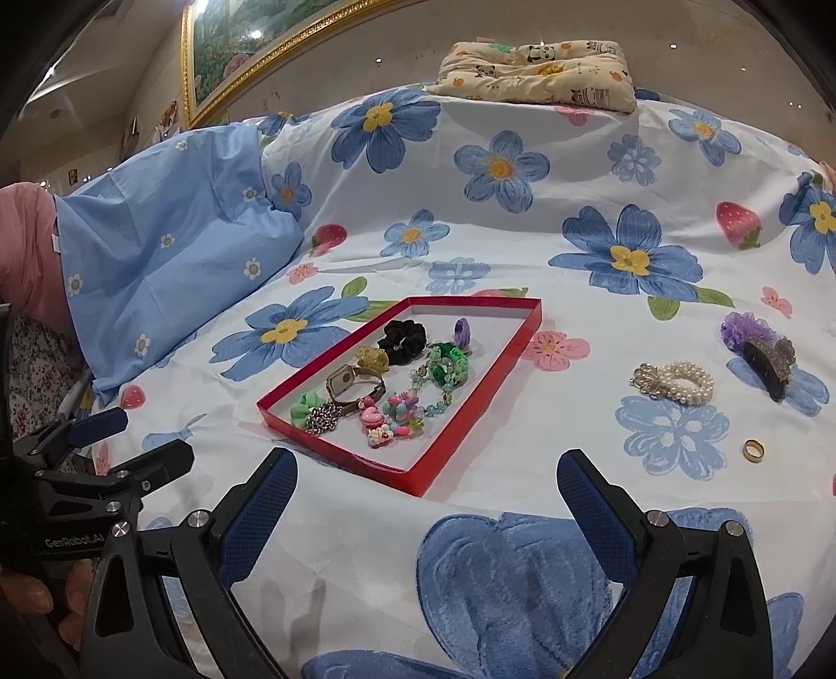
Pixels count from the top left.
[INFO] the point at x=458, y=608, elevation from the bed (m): 0.024
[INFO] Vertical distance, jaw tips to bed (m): 0.094
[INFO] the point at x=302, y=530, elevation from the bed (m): 0.034
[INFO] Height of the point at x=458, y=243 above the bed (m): 0.036
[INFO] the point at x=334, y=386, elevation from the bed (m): 0.000
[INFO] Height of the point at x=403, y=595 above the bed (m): 0.025
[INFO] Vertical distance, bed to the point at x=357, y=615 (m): 0.026
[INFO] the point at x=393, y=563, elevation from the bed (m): 0.031
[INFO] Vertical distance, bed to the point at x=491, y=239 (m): 0.036
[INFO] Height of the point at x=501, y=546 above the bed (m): 0.037
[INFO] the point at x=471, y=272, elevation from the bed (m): 0.000
